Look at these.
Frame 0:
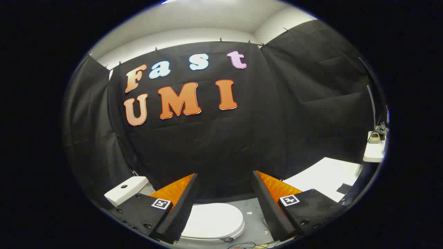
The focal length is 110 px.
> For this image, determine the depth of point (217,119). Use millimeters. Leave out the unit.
1056
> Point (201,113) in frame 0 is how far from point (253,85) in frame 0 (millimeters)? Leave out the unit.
657
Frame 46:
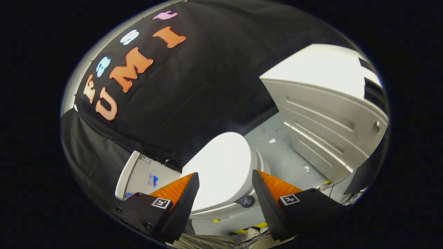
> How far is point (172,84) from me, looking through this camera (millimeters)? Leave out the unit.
781
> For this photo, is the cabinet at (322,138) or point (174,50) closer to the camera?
cabinet at (322,138)
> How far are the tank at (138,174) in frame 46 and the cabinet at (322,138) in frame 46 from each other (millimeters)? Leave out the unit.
765
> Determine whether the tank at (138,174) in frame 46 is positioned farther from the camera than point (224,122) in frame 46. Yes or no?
No.
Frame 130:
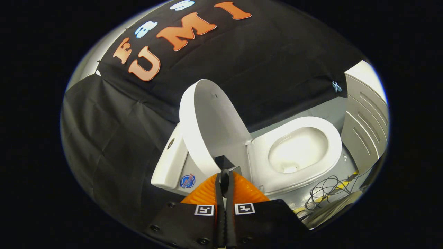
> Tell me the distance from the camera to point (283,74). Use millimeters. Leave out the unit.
772
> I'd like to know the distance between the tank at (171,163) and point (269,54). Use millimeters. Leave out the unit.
1004
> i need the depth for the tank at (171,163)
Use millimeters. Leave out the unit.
289
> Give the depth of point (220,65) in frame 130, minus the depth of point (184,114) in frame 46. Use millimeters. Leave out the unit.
-200
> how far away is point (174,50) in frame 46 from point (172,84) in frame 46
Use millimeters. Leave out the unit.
352
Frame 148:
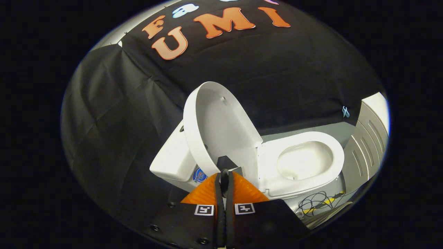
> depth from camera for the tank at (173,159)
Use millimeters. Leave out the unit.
252
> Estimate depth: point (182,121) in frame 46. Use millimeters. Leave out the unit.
983
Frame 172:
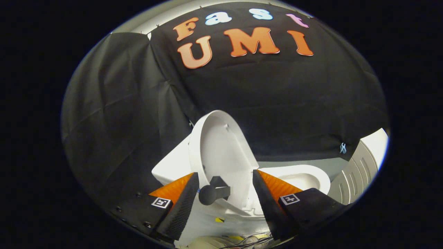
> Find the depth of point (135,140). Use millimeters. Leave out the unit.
736
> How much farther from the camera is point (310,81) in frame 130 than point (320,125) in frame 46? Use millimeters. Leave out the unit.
551
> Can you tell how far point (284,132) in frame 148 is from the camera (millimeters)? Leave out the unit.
1136
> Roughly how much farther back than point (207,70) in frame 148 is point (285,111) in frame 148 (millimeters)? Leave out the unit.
173
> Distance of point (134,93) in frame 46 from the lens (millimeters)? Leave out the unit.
699
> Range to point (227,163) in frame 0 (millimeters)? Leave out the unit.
1075
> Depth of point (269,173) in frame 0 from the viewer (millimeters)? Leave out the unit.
1102
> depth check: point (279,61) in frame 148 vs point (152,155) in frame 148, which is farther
point (152,155) in frame 148
